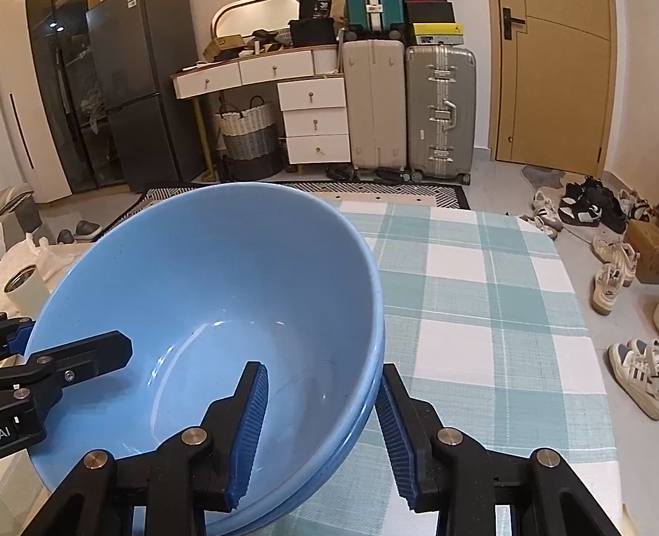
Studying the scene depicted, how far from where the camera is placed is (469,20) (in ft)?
5.632

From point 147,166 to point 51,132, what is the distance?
1491mm

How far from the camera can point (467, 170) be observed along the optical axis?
5.937 feet

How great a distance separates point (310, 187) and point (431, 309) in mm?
1642

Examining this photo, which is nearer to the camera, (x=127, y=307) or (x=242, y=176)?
(x=127, y=307)

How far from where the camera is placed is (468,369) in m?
0.310

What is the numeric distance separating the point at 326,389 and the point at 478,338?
0.265m

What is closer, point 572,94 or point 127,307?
point 127,307

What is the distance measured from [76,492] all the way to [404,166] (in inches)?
79.63

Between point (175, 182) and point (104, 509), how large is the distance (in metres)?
2.577

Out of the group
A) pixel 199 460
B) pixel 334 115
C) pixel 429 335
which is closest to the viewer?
pixel 199 460

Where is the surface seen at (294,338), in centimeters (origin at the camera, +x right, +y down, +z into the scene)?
(-1.7, 3.4, 16.2)

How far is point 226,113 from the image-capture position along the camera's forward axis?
6.187ft

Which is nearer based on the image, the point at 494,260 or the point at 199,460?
the point at 199,460

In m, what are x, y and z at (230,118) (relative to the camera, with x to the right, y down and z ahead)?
(-0.605, -0.937, 1.906)

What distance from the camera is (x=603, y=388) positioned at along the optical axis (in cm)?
25.9

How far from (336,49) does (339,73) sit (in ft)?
0.483

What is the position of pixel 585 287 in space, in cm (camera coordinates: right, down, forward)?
(102.9, 6.1, 107.4)

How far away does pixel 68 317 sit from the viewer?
0.402 ft

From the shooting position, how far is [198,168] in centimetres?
240.8

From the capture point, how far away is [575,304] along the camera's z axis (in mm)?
362

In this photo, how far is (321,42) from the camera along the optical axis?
1.607 metres

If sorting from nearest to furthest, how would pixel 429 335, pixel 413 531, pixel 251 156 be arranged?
pixel 413 531, pixel 429 335, pixel 251 156
